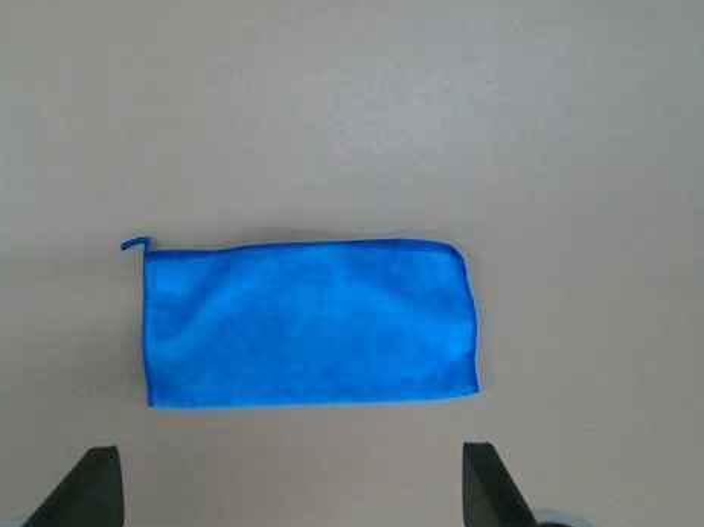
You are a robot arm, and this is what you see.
Input: What advance is still needed to bring the fingertips level with the bright blue towel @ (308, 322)?
Output: 36.3 centimetres
Input: Is the robot's tool lined up with the bright blue towel, allowing 2 centimetres of error?
Output: nope
